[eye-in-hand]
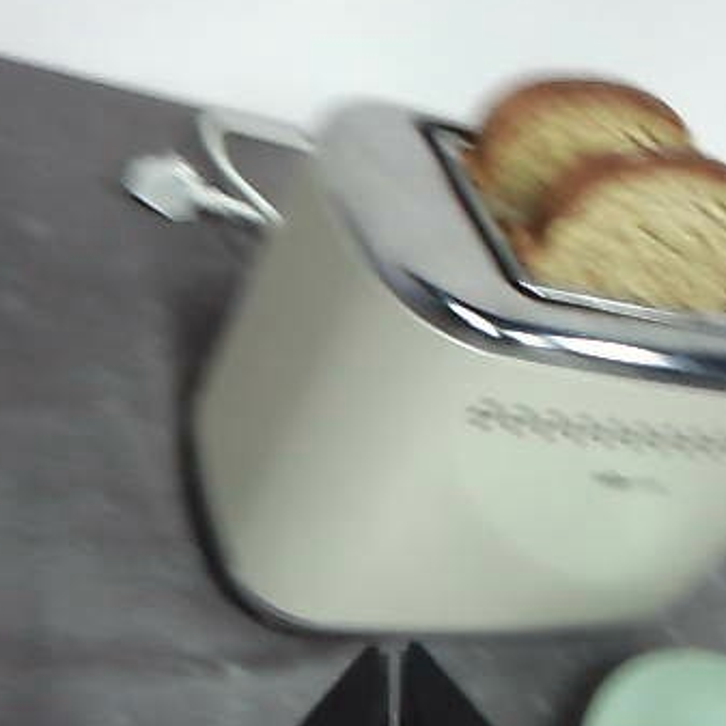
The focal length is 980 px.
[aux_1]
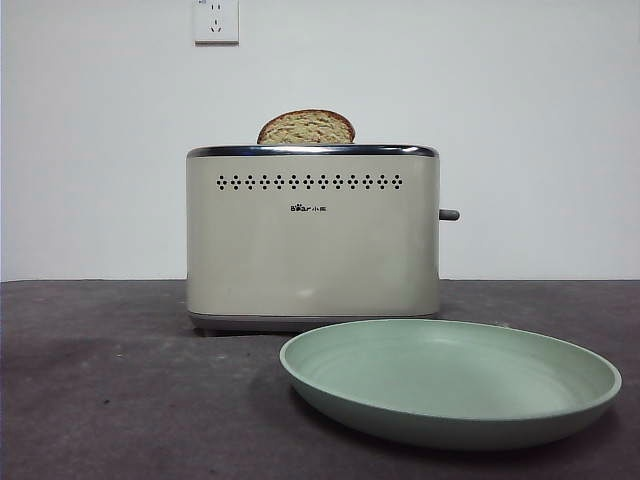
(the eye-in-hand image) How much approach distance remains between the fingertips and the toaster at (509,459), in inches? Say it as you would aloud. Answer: eight inches
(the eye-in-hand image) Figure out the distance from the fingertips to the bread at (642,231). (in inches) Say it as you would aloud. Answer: eleven inches
